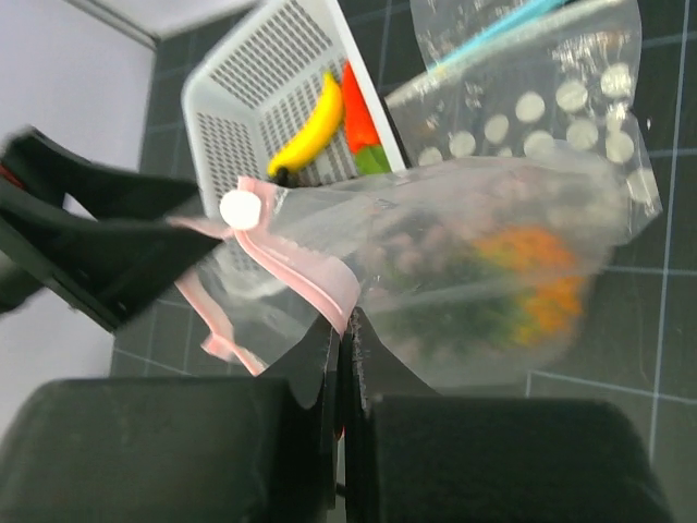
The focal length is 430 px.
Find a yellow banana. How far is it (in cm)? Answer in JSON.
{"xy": [318, 131], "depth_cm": 55.6}
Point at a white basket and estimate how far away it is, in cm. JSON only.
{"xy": [251, 97], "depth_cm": 63.8}
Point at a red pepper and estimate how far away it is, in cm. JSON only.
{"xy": [362, 133], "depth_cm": 50.9}
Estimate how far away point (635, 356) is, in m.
0.38
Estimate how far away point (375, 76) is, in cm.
56.2
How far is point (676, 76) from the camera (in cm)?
38.5
